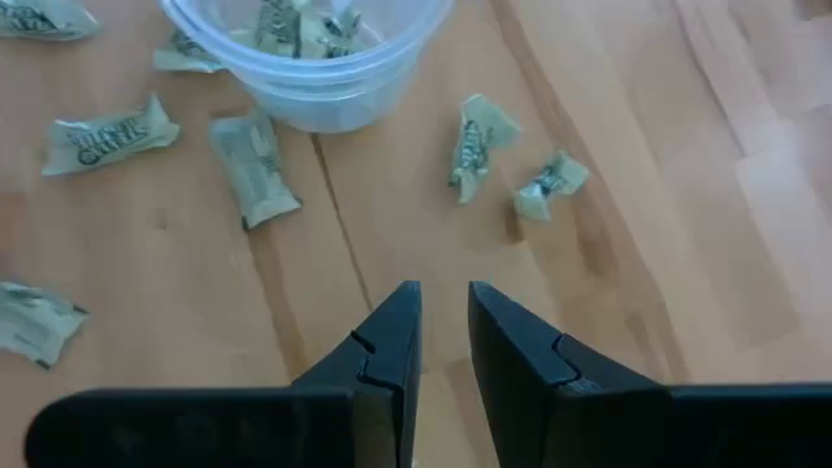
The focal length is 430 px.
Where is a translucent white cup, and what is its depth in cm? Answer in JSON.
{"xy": [333, 95], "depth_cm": 15.6}
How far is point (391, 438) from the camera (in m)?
0.06
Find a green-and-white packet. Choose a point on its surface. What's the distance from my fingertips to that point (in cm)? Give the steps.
Where the fingertips would meet: pixel (455, 305), depth ≈ 10.9 cm
Green-and-white packet: pixel (94, 143), depth ≈ 19.1 cm
Forward = object depth − fingertip depth = 19.1 − 10.9 = 8.2 cm
Right of the fingertips ≈ -15.6 cm
Down from the fingertips ≈ -5.9 cm
Total distance = √(forward² + right² + down²) = √(8.2² + (-15.6)² + (-5.9)²) = 18.6 cm
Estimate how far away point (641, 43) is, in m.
0.25
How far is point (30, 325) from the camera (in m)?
0.18
